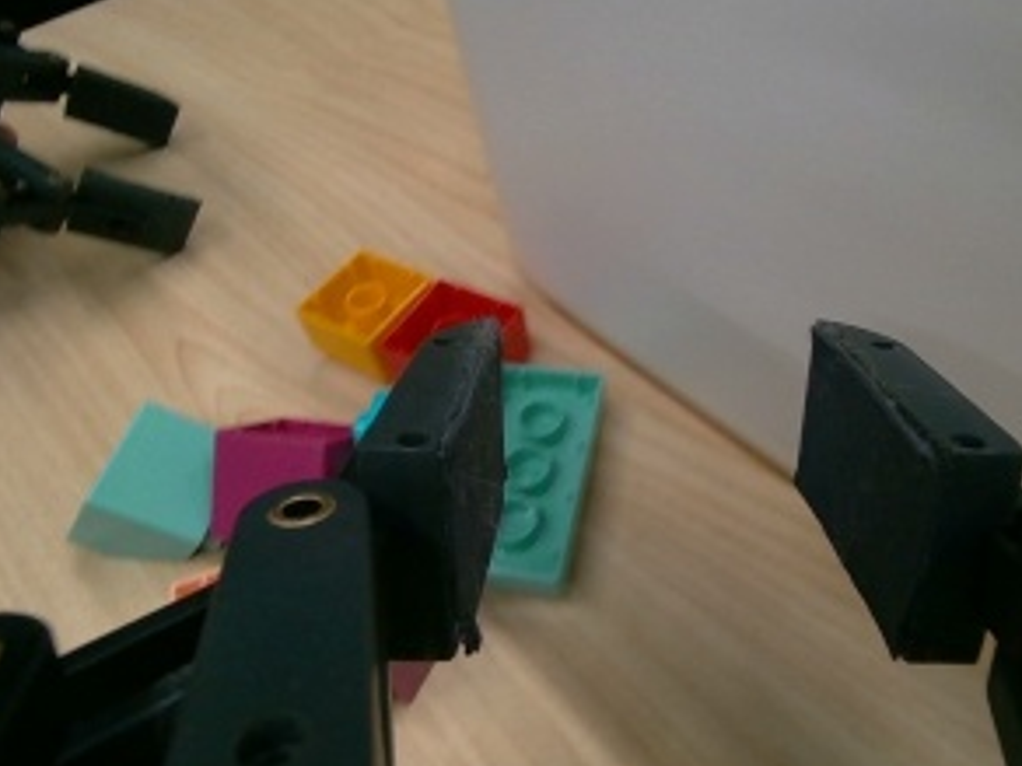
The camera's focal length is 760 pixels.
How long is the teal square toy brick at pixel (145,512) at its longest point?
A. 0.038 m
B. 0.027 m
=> A
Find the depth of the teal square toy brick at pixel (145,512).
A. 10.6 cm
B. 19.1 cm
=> B
